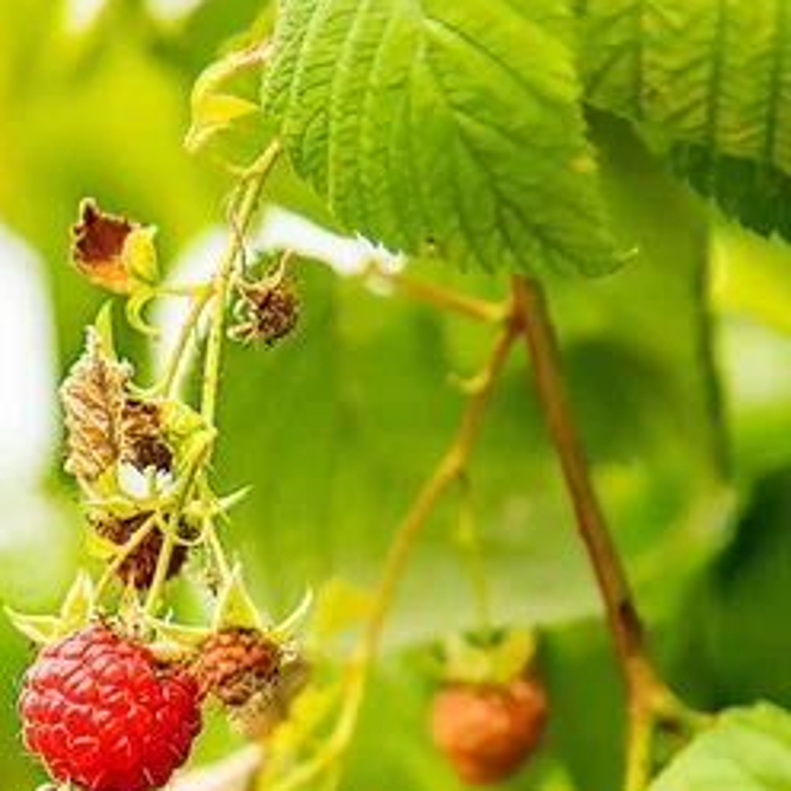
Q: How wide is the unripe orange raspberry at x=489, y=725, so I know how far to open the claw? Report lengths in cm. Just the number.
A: 1.4
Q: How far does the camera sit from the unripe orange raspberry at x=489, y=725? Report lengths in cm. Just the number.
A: 39.7
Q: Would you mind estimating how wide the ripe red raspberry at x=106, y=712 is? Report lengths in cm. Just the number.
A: 1.7
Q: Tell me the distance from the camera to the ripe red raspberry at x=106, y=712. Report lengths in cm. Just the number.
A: 30.6
